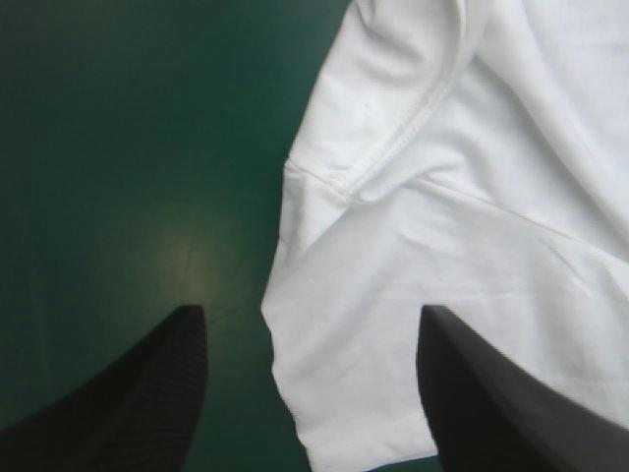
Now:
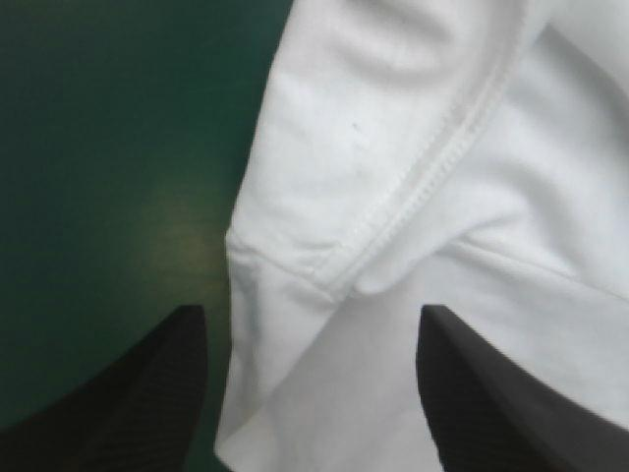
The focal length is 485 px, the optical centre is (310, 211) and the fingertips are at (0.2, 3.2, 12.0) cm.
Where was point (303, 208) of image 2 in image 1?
[333, 147]
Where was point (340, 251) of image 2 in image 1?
[352, 171]
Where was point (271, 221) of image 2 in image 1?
[314, 153]
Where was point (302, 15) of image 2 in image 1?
[341, 45]
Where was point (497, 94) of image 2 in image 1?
[445, 90]
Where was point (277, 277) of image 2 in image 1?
[315, 183]
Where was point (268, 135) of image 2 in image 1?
[316, 106]
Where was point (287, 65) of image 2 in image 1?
[330, 70]
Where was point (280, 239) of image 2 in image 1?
[319, 163]
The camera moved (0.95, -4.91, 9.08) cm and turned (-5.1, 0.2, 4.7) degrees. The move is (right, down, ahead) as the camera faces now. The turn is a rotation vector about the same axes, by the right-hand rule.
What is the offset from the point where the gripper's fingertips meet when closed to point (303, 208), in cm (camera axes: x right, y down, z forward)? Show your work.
Same point in image 1: (333, 147)
Lens distortion: small
With the camera's turn undone = (333, 147) rotated by (5.1, -0.2, -4.7) degrees = (324, 101)
Disparity in y = 101 - 208 = -107 px
Pixels from centre = 101 - 211 = -110 px
Depth = (focal length * move down - pixels from centre * move ahead) / disparity = (485 * (-4.91) - (-110) * 9.08) / (-107) = (-2381.35 - (-998.8)) / (-107) = -1382.55 / (-107) = 12.9 cm
Right of the camera = (x - centre x) * depth / focal length = (303 - 310) * 12.9 / 485 = -0.2 cm
Down from the camera = (y - centre y) * depth / focal length = (208 - 211) * 12.9 / 485 = -0.1 cm
Offset = (right, down, depth) - fingertips = (-0.2, -0.1, 12.9) - (0.2, 3.2, 12.0) = (-0.4, -3.3, 0.9) cm
If I closed now, would that point be between the fingertips? no
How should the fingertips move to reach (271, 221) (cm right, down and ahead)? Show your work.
Same point in image 1: (314, 153)
Lens distortion: small
With the camera's turn undone = (314, 153) rotated by (5.1, -0.2, -4.7) degrees = (306, 109)
Disparity in y = 109 - 221 = -112 px
Pixels from centre = 109 - 211 = -102 px
Depth = (focal length * move down - pixels from centre * move ahead) / disparity = (485 * (-4.91) - (-102) * 9.08) / (-112) = (-2381.35 - (-926.16)) / (-112) = -1455.19 / (-112) = 13.0 cm
Right of the camera = (x - centre x) * depth / focal length = (271 - 310) * 13.0 / 485 = -1.0 cm
Down from the camera = (y - centre y) * depth / focal length = (221 - 211) * 13.0 / 485 = 0.3 cm
Offset = (right, down, depth) - fingertips = (-1.0, 0.3, 13.0) - (0.2, 3.2, 12.0) = (-1.2, -2.9, 1.0) cm
If I closed now, would that point be between the fingertips? no
